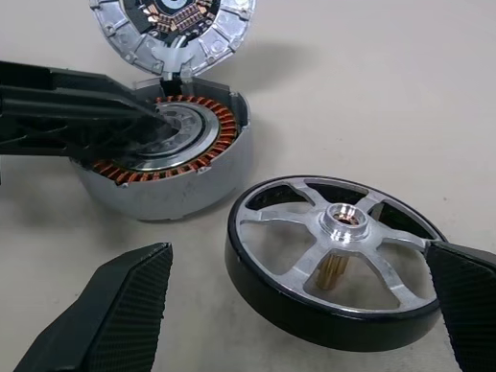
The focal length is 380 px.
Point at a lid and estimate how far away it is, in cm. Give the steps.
Location: (170, 29)
Opposite edges: (103, 30), (247, 30)
Size in pixels = 247 - 103 = 144 px
Physical size ≈ 8.2 cm
Distance from the camera = focal length · physical size / size in pixels = 380 · 8.2 / 144 = 21.6 cm
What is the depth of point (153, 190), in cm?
16.6
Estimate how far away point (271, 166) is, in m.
0.20
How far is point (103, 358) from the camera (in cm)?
6.1
